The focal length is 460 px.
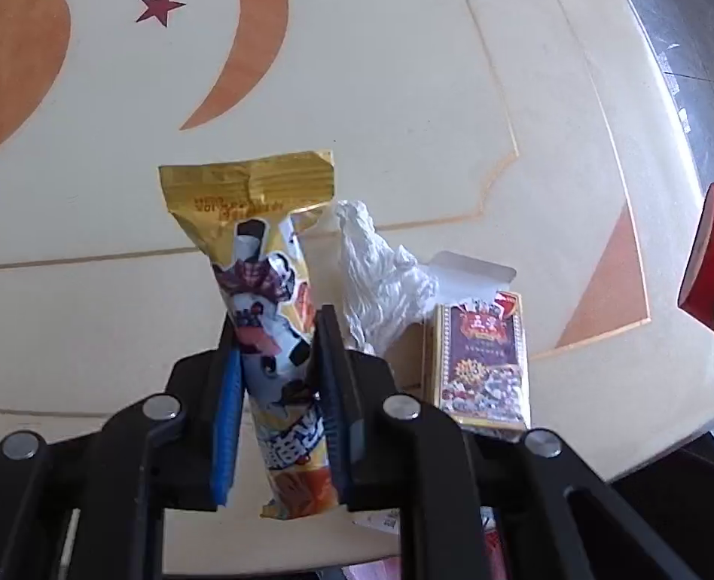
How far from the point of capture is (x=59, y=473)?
6.5 centimetres

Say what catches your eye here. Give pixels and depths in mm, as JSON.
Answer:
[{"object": "crumpled white tissue", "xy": [377, 282], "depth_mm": 254}, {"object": "snack wrapper", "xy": [276, 328], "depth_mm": 101}, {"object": "small purple box", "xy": [483, 365], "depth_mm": 243}]

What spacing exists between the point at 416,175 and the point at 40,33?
30.9 centimetres

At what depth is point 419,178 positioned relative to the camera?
0.966 feet

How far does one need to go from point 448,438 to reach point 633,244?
0.32 m

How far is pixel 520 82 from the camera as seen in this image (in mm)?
316

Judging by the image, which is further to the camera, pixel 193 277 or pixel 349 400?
pixel 193 277

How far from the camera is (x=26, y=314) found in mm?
245

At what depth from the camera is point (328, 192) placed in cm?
10.3

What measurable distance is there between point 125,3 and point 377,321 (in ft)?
0.97

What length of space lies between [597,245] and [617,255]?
0.073 ft

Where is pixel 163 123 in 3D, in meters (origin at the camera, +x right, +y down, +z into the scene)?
(-0.125, -0.107, 0.269)

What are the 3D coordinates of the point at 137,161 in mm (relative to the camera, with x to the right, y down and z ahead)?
(-140, -80, 264)

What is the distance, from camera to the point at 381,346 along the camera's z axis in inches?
10.31

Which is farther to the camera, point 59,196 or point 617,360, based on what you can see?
point 617,360

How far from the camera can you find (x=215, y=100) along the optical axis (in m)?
0.28

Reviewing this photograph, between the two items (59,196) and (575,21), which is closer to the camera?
(59,196)

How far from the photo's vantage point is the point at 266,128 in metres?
0.28
